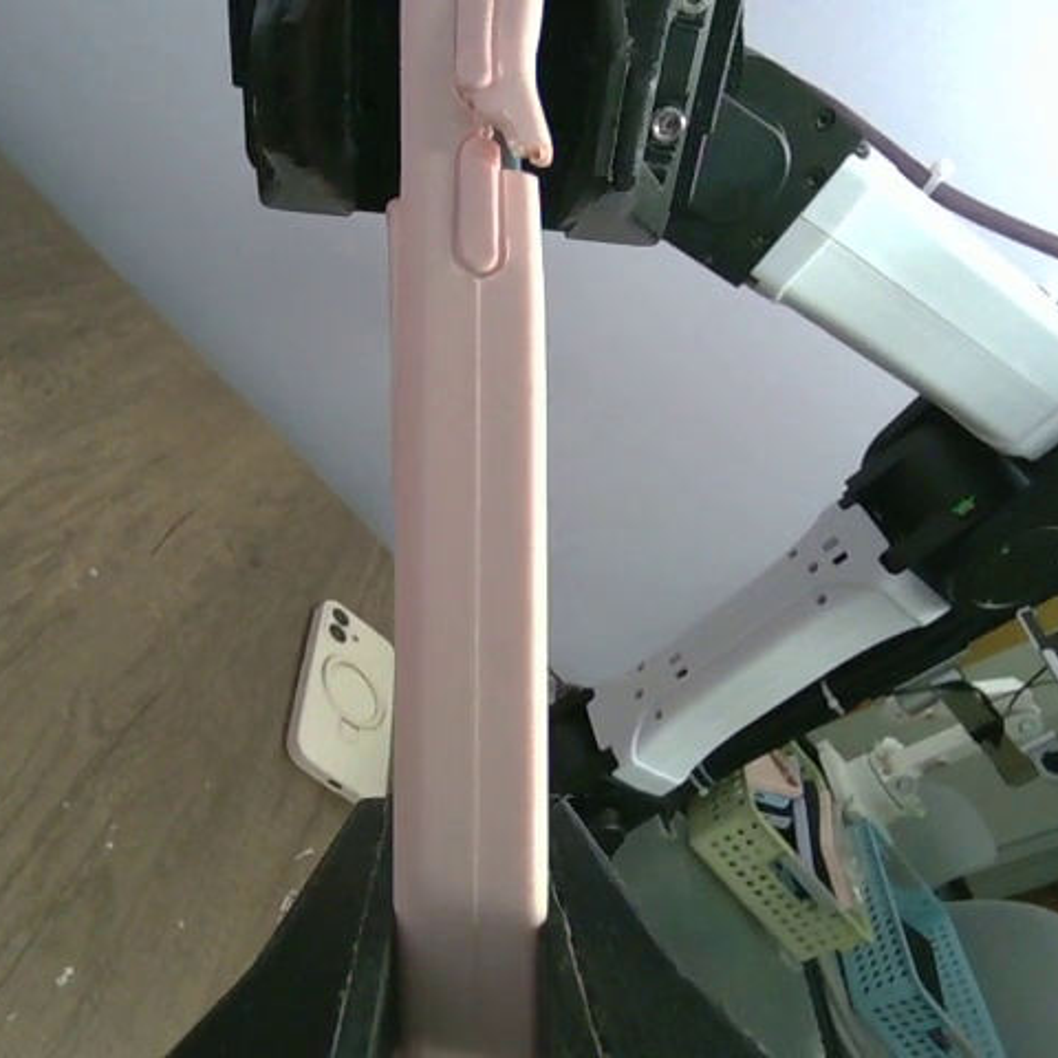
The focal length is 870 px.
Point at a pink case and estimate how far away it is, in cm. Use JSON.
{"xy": [463, 219], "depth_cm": 7.4}
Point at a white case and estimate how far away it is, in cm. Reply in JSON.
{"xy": [342, 717], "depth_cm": 56.3}
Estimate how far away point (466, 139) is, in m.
0.074
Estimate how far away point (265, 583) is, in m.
0.610
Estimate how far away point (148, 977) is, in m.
0.371
